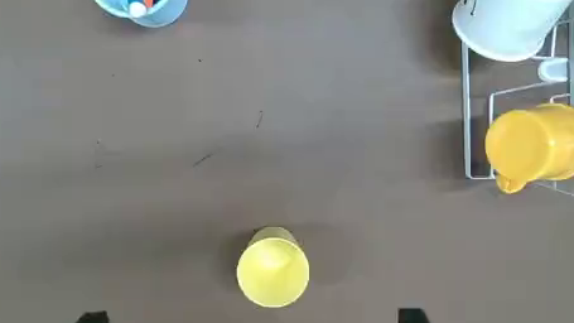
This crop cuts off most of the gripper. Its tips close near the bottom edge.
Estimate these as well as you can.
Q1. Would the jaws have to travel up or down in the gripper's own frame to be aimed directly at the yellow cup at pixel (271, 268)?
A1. down

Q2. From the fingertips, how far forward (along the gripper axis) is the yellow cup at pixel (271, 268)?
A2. 0.380 m

